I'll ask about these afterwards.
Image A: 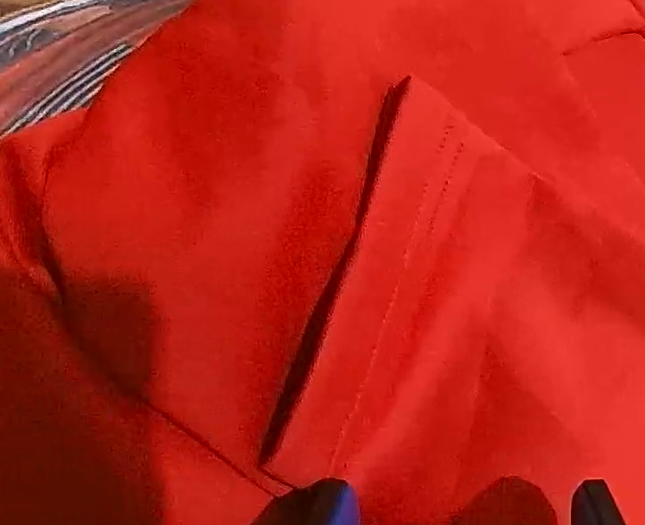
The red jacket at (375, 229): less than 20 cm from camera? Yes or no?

Yes.

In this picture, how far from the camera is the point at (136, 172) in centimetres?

9.2 cm.

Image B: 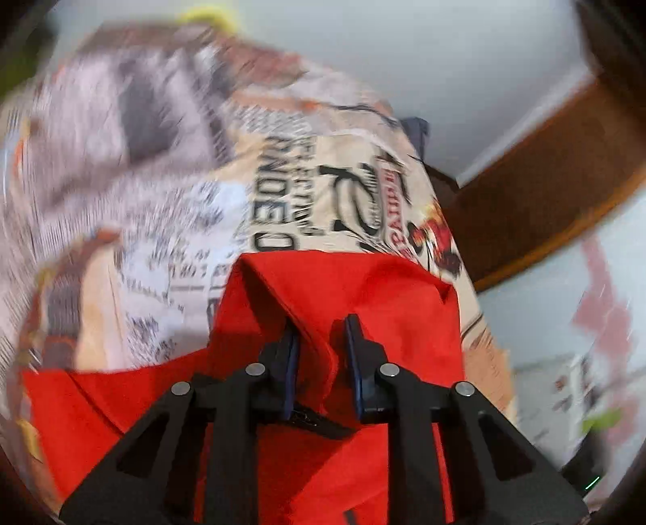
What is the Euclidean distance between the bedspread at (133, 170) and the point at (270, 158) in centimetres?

17.2 cm.

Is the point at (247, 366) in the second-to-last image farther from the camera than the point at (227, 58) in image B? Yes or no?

No.

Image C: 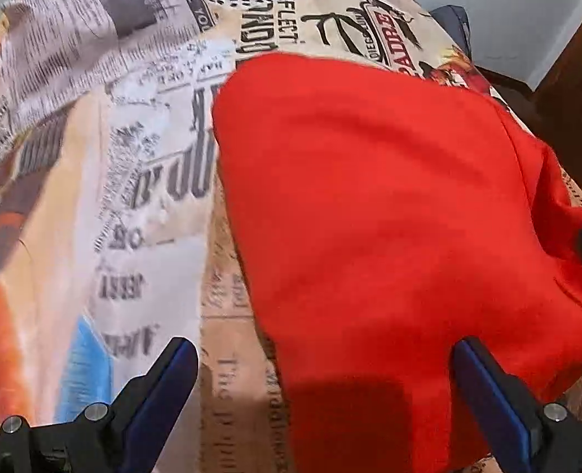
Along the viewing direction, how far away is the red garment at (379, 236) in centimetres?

12.2 cm.

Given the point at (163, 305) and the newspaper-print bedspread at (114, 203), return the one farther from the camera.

The newspaper-print bedspread at (114, 203).

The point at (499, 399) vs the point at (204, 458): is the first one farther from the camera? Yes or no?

No.

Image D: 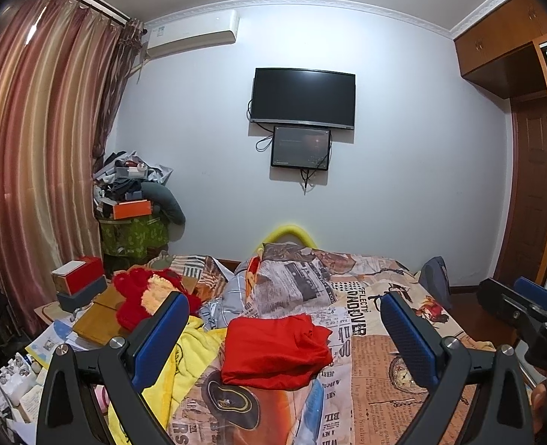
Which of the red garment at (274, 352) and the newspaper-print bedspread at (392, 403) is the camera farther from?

The red garment.

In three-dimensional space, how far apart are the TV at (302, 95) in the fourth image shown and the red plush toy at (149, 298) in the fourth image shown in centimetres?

150.3 cm.

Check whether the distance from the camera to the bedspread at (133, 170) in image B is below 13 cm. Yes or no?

No.

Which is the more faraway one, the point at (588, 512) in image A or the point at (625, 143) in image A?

The point at (625, 143) in image A.

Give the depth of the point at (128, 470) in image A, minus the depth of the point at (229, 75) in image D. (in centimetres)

-142.6 cm.

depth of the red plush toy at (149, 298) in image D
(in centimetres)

58.1 cm.

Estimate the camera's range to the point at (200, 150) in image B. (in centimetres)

25.5 cm.

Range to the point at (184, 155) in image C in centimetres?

23.2 cm.

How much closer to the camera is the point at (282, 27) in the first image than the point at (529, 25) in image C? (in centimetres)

116.1 cm.

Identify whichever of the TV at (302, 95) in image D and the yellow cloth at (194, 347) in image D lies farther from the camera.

The TV.

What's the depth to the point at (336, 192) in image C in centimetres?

13.4 cm.

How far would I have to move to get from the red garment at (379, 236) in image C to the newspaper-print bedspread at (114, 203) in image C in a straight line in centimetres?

20.4 cm.

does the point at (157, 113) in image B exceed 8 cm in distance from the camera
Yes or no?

Yes.

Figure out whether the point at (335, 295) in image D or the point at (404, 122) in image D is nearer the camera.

The point at (335, 295) in image D.

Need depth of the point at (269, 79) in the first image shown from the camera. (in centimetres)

10.2 cm.

